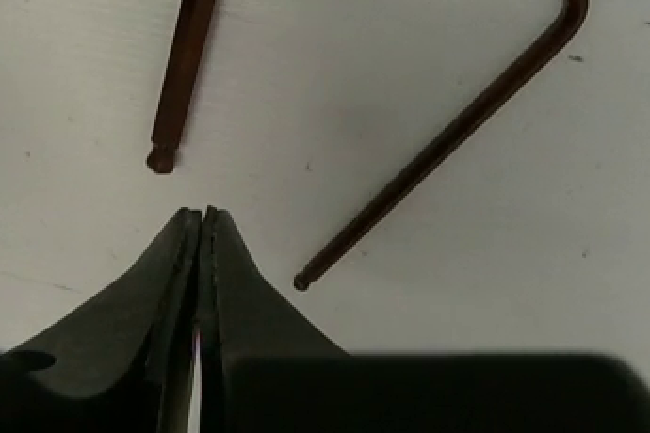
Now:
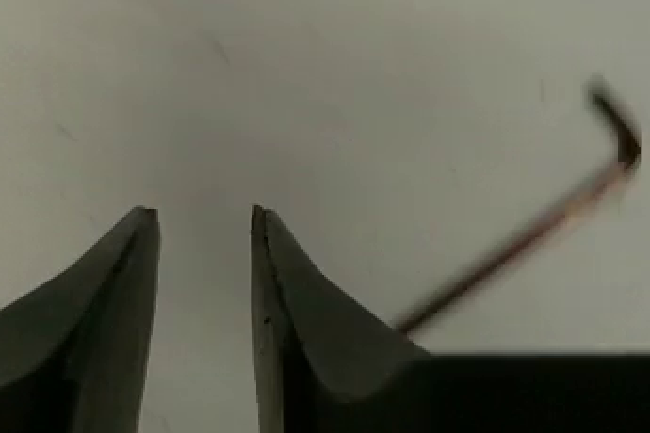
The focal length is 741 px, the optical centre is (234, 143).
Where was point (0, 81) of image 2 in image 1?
out of view
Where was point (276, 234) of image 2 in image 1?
on the gripper
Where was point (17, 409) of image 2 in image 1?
on the gripper
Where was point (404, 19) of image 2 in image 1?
out of view
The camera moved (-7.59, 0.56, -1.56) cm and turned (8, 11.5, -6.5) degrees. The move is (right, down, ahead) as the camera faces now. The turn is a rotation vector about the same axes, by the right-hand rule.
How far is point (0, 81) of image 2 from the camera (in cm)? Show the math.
In image 1: out of view, so can't triangulate
Estimated depth ~ 24.7 cm
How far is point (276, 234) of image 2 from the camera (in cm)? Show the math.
In image 1: it moves with the camera, so can't triangulate
Estimated depth ~ 13.0 cm
